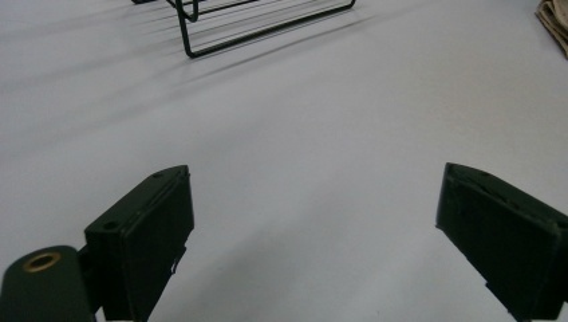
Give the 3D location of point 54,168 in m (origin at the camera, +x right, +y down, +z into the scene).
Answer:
(-0.124, 0.004, 0.155)

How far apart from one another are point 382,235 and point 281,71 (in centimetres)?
14.6

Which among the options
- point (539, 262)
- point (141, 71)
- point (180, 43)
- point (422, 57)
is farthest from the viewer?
point (422, 57)

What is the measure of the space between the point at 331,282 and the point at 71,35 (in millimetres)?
268

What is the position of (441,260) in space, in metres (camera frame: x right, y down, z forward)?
(0.079, 0.050, 0.146)

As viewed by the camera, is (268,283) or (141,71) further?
(141,71)

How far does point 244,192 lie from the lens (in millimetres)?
159

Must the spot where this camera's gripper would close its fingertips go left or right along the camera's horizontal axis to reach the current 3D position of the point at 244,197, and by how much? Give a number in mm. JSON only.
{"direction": "left", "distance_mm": 31}

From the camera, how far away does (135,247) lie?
65 mm

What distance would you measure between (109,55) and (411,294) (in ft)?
0.839

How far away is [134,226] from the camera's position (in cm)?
6.4

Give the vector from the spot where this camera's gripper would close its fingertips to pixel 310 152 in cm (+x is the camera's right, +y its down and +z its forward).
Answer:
(0.6, -1.3, 6.8)

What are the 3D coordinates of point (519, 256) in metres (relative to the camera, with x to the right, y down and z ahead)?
(0.052, 0.021, 0.065)

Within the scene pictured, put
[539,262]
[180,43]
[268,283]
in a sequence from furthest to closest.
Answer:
[180,43]
[268,283]
[539,262]

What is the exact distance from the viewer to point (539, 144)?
0.689ft

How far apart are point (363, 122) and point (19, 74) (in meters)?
0.239

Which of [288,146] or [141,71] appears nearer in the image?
[288,146]

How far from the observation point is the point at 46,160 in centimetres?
15.8

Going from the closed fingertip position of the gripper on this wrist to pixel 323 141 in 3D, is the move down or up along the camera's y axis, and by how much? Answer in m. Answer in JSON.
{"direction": "up", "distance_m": 0.020}

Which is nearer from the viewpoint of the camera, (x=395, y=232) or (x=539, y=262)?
(x=539, y=262)

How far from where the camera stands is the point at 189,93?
0.204 metres

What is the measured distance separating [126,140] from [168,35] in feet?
0.395

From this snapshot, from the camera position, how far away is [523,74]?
0.270 metres

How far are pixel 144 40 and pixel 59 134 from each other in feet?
0.358

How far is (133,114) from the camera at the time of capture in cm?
18.6

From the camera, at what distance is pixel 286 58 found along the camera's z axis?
24.4 centimetres

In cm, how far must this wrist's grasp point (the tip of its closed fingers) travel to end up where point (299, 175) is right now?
5.7
